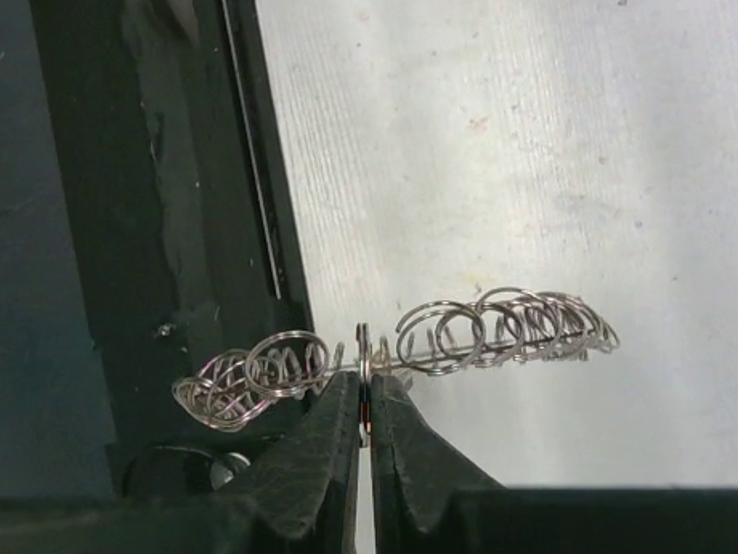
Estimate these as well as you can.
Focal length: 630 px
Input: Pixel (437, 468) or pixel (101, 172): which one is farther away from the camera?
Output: I'd go with pixel (101, 172).
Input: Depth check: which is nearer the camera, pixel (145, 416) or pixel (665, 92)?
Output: Pixel (665, 92), by the look of it.
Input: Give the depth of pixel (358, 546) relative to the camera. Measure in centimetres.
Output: 40.1 centimetres, roughly.
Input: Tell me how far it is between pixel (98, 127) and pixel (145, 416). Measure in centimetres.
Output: I'd say 20.2 centimetres.
